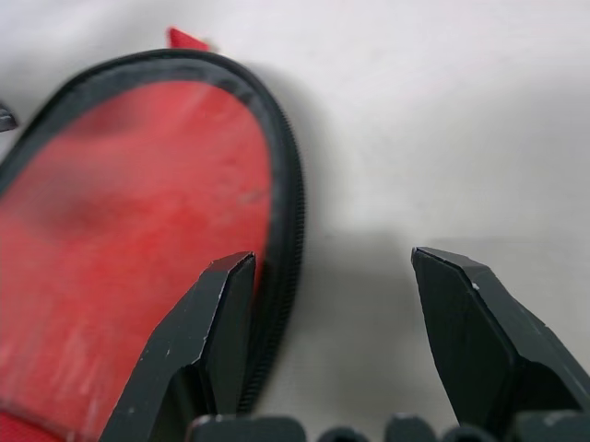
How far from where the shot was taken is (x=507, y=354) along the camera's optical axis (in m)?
0.062

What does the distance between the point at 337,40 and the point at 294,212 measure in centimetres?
9.0

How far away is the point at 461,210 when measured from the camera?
11.1cm

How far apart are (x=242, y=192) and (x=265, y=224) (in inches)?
0.67

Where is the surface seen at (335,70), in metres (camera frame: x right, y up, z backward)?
(0.019, 0.063, -0.153)

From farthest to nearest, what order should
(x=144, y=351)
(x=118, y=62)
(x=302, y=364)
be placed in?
(x=118, y=62), (x=302, y=364), (x=144, y=351)

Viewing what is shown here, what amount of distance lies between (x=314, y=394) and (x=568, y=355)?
60 mm

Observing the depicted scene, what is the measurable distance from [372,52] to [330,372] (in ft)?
0.407

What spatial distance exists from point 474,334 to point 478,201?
5.4 centimetres

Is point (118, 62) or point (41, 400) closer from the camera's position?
point (41, 400)

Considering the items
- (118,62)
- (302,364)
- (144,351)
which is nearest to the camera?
(144,351)

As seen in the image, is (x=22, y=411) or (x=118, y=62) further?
(x=118, y=62)

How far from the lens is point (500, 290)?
71mm

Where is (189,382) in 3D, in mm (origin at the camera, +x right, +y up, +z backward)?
(-17, -27, -61)

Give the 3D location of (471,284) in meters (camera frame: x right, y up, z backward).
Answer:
(0.037, -0.013, -0.073)

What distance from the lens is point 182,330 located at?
2.59 inches

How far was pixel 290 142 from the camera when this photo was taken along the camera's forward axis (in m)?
0.129

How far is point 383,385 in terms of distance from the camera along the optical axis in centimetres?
9.5

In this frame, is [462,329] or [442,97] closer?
[462,329]

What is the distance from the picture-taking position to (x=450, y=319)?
80 mm

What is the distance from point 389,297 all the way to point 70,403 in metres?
0.109

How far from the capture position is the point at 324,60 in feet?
0.515

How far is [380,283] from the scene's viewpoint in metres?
0.109
